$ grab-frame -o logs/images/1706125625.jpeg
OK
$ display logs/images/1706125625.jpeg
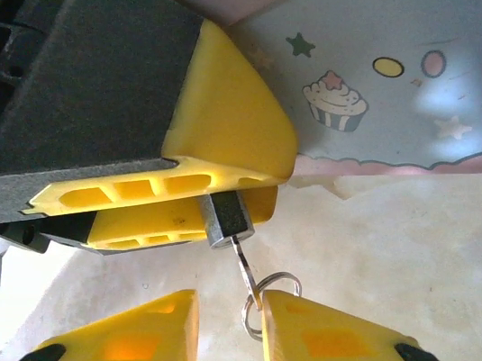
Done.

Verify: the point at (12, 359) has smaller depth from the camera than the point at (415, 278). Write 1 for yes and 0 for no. 0
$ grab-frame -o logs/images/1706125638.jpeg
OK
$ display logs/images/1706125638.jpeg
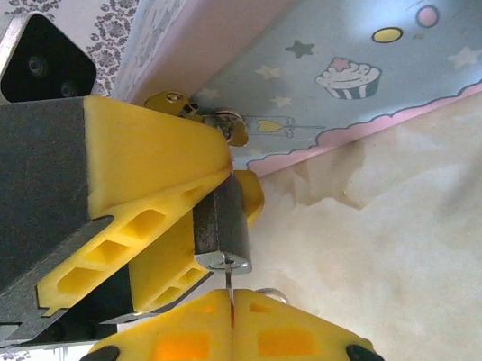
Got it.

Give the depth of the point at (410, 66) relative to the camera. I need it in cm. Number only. 9.0
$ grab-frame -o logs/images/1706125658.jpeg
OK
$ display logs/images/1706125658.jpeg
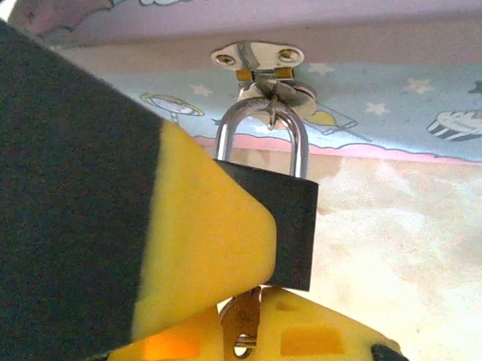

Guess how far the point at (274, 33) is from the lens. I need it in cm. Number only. 8.0
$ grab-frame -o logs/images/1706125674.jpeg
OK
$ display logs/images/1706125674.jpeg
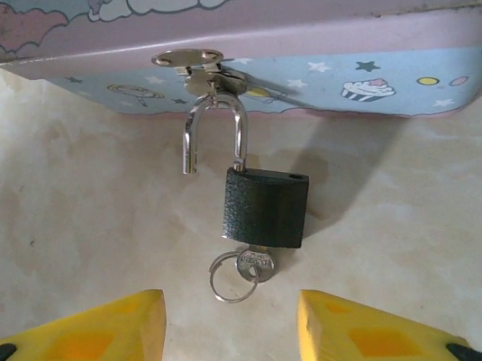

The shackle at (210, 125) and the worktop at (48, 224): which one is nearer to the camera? shackle
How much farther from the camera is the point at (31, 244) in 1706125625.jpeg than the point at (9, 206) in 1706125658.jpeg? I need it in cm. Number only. 7.2
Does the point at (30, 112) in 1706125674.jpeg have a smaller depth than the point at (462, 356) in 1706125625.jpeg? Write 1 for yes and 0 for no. 0
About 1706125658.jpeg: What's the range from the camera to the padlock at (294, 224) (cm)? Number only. 8.9
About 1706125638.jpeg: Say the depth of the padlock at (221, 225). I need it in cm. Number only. 10.1
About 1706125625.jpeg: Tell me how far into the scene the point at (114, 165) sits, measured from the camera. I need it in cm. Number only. 6.6
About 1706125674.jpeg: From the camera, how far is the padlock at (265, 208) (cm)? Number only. 13.4
